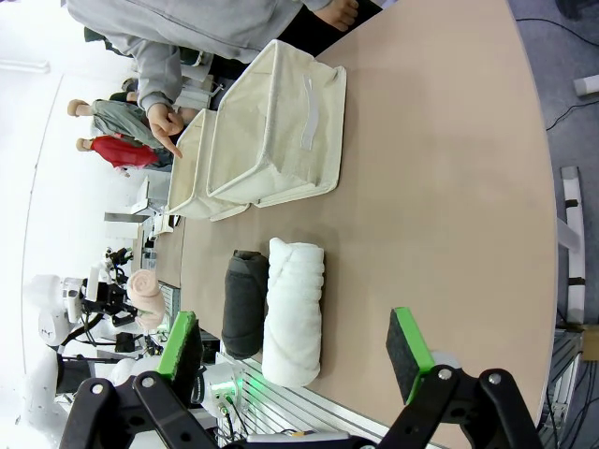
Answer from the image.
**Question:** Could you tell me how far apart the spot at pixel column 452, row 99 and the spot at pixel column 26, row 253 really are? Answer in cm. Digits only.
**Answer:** 504.3

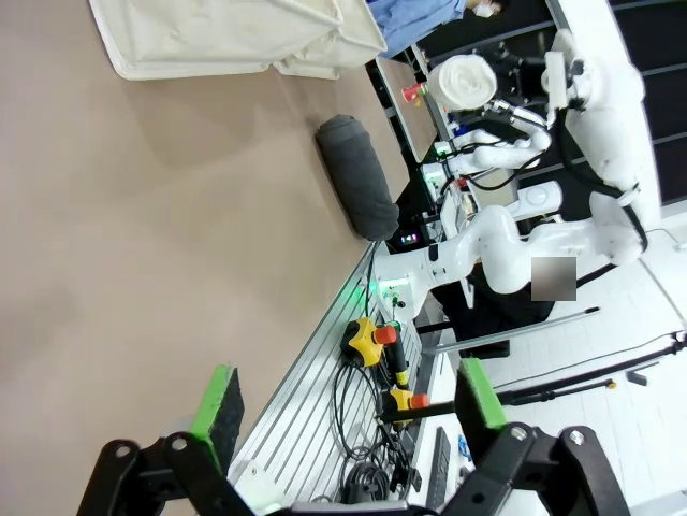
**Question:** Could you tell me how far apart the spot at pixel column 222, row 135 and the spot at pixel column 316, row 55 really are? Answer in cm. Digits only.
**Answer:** 24.8

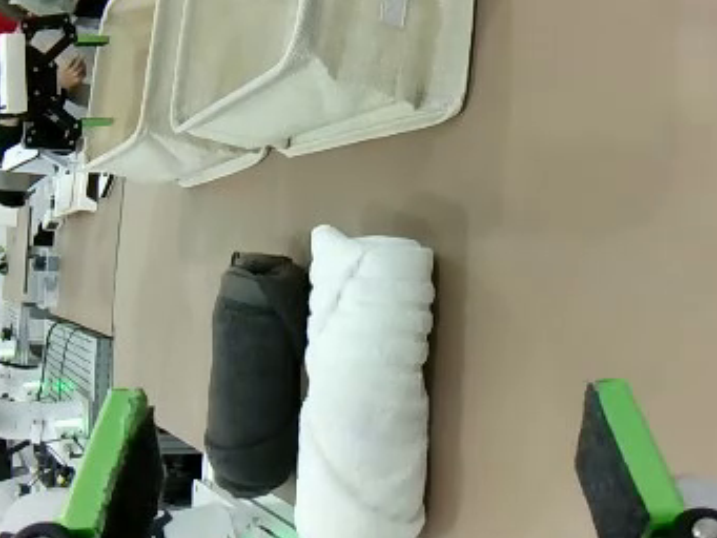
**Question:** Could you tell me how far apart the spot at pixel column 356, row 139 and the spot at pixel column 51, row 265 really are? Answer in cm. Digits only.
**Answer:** 307.0

